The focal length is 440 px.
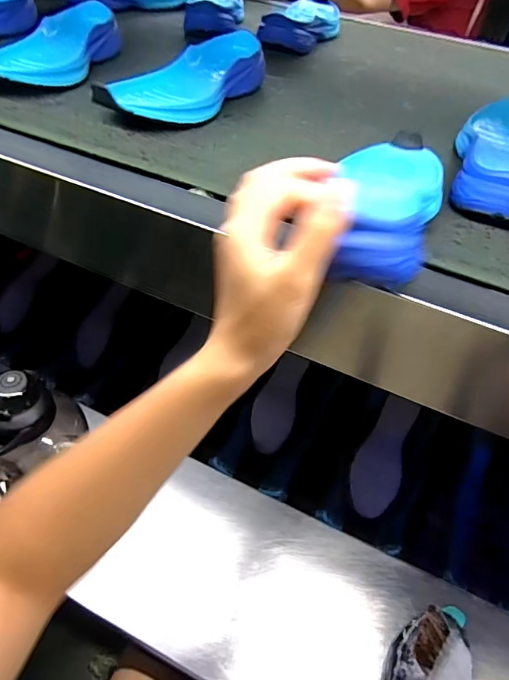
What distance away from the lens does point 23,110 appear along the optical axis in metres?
0.492

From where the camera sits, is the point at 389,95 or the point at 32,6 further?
the point at 32,6

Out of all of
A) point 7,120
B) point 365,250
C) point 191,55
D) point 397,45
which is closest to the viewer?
point 365,250

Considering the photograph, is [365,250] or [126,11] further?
[126,11]

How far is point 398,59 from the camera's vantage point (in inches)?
29.01

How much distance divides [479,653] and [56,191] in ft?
2.469

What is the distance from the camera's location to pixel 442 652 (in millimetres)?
274

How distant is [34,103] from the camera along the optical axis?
1.659 feet

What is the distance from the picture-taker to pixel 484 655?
19.77 inches

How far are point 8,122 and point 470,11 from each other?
1.179 m

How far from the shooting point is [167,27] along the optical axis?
0.800 metres

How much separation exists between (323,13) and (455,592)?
955 millimetres

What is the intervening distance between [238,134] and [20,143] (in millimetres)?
212

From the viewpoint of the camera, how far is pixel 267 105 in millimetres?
557

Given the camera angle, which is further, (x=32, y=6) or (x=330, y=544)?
(x=32, y=6)

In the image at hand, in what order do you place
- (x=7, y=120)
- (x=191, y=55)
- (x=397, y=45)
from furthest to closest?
(x=397, y=45), (x=191, y=55), (x=7, y=120)

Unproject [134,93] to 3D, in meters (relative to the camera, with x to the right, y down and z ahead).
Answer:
(-0.121, -0.247, 0.469)

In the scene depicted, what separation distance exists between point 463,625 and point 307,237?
53.2 cm

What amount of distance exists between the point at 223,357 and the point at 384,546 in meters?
0.537

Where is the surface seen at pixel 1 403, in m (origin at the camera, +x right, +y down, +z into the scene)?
(-0.263, 0.068, 0.455)

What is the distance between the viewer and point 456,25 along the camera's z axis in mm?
1159

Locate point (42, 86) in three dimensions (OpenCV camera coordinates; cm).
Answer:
(-23.9, -28.2, 52.5)

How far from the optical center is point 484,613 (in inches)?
20.83
